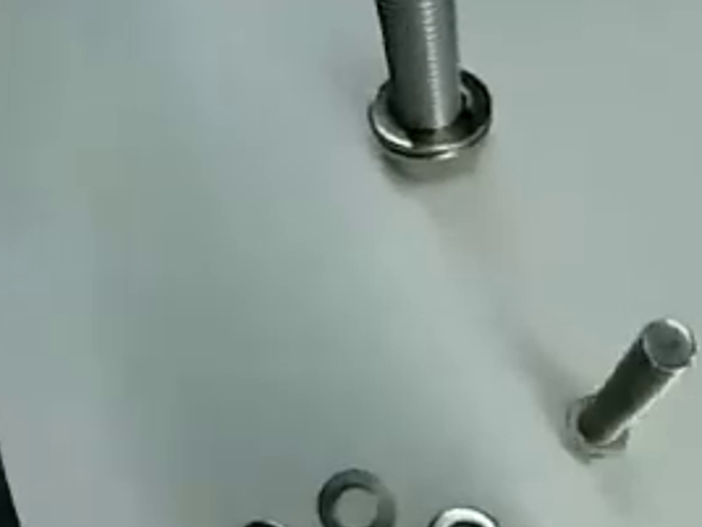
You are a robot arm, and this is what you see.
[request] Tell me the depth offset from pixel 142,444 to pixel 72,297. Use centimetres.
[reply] 3.1 cm.
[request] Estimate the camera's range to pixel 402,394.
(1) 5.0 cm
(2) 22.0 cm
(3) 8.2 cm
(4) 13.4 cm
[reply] 4
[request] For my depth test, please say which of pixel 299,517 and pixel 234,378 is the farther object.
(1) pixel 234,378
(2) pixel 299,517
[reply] 1
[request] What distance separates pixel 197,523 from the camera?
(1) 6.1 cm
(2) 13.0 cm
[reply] 2
